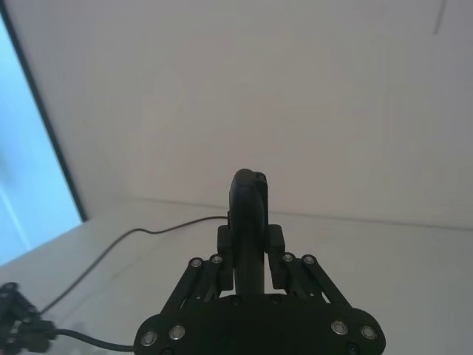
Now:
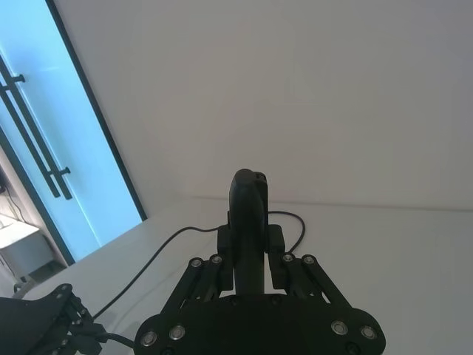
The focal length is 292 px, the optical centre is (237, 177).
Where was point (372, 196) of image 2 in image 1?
[310, 204]
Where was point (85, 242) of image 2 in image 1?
[11, 244]
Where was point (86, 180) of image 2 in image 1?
[18, 176]
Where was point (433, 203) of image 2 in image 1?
[360, 213]
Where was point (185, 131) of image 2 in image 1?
[137, 132]
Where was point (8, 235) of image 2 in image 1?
out of view
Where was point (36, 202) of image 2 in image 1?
out of view
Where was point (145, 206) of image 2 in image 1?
[86, 207]
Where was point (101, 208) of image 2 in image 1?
[34, 208]
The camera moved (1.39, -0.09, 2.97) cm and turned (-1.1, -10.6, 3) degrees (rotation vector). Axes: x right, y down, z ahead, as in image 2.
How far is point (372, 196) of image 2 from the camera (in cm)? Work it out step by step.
Same point in image 1: (310, 204)
Lens distortion: small
With the camera's turn undone = (310, 204) rotated by (1.1, 10.6, -3) degrees = (372, 194)
Parallax in y = 194 − 196 = -2 px, too small to triangulate
Depth ≈ 58.5 cm
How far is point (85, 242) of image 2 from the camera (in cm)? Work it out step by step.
Same point in image 1: (11, 244)
Lens distortion: small
With the camera's turn undone = (11, 244) rotated by (1.1, 10.6, -3) degrees = (91, 240)
Parallax in x = 91 − 85 = 6 px, too small to triangulate
Depth ≈ 193.6 cm
